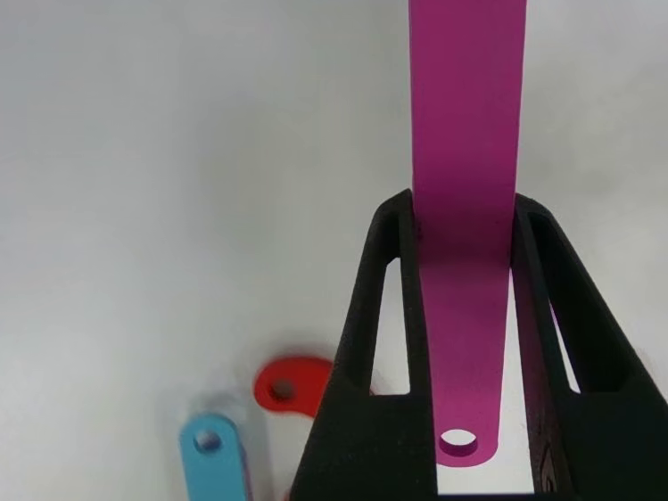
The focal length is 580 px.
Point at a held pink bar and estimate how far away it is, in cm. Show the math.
Pixel: (465, 142)
Edges: (413, 193), (515, 193)
Apparent span = 515 − 413 = 102 px
Actual span ≈ 2.1 cm
Depth = focal length × actual span ÷ apparent span = 580 × 2.1 ÷ 102 = 11.9 cm
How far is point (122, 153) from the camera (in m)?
0.195
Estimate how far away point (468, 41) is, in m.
0.105
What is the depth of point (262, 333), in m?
0.207
